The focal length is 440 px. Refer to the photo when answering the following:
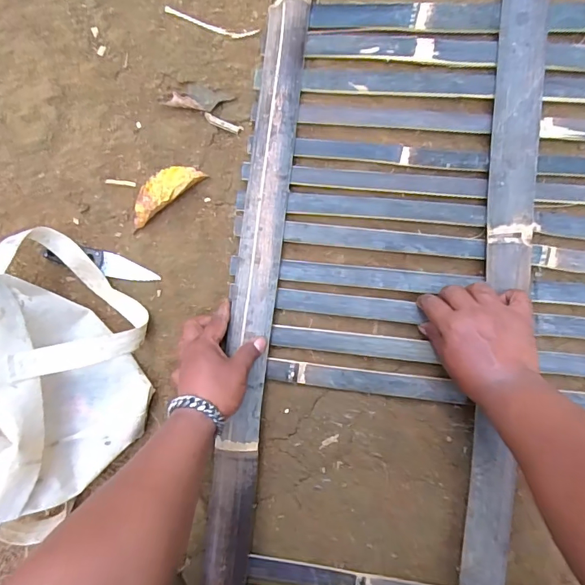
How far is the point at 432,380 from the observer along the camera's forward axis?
0.51 m

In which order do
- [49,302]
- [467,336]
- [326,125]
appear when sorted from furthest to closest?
[326,125]
[49,302]
[467,336]

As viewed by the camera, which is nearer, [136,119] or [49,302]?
[49,302]

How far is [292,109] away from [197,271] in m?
0.23

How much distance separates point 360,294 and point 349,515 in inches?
10.32

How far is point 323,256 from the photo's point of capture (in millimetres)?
542

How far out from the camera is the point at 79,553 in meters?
0.26

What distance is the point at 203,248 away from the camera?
1.818 feet

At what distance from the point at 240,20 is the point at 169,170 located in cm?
22.2

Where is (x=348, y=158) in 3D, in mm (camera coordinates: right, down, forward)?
(68, -164, 545)

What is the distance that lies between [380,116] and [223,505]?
0.50 metres

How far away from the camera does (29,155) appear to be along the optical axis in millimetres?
574

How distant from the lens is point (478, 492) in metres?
0.48

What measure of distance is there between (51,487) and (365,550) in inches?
14.26

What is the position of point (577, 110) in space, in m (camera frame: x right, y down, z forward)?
(0.332, -0.212, 0.527)

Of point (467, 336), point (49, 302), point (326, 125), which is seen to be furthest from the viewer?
point (326, 125)

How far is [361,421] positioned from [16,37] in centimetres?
66.3

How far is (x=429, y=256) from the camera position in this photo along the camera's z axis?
0.52 metres

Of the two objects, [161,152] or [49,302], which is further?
[161,152]

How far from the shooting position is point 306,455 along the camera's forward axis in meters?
0.52

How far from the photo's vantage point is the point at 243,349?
491 mm

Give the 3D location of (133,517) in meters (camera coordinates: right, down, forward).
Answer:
(-0.108, 0.153, 0.292)
